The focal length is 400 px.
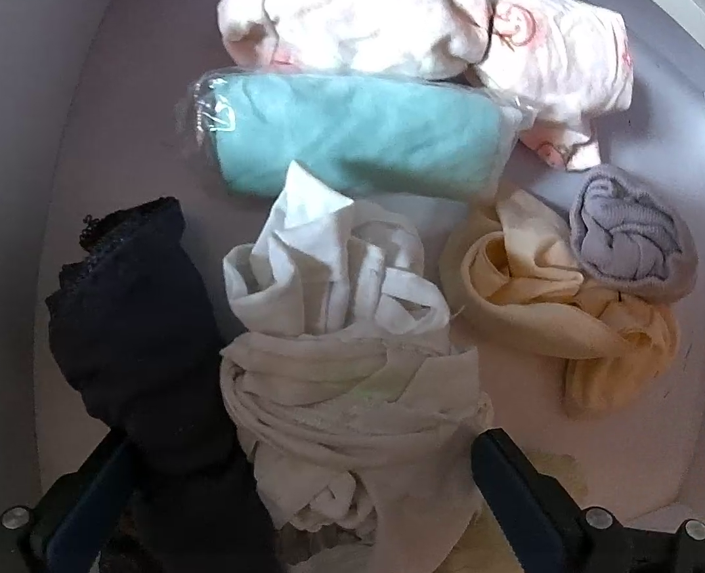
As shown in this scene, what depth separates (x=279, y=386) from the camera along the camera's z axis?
9.5 centimetres

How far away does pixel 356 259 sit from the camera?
10.8 cm

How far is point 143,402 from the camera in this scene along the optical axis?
8.9 cm

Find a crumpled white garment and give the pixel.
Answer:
(344, 381)

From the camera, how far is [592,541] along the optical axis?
5.6 centimetres

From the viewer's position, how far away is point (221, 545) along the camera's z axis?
91 millimetres

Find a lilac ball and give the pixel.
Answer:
[633, 243]
